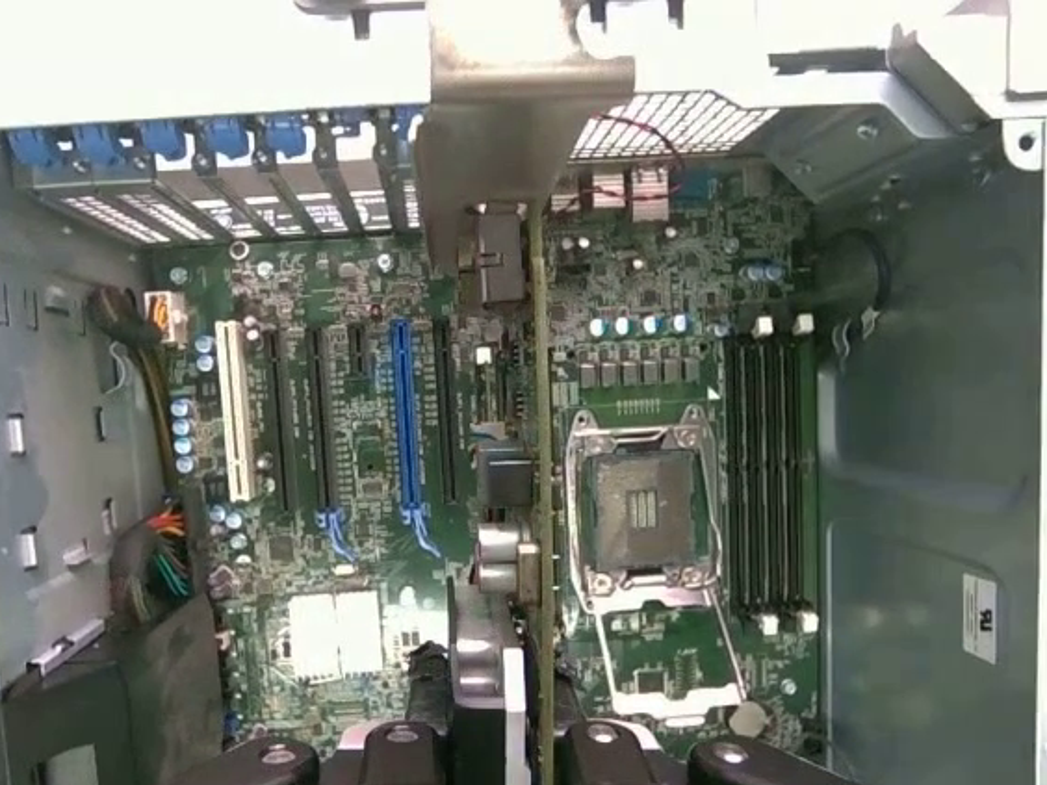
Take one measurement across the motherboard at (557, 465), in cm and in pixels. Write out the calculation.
Real size ≈ 31.5 cm
Endpoints: (183, 479), (812, 456)
Size in pixels = √((812 - 183)² + (479 - 456)²) = 629 px
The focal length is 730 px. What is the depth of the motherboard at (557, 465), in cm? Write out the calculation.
Distance from the camera = focal length · real size / size in pixels = 730 · 31.5 / 629 = 36.6 cm
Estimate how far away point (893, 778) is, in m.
0.318
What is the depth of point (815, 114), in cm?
25.6
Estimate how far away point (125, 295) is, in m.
0.313
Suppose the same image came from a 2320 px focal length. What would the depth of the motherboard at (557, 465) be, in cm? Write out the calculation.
Distance from the camera = focal length · real size / size in pixels = 2320 · 31.5 / 629 = 116.2 cm
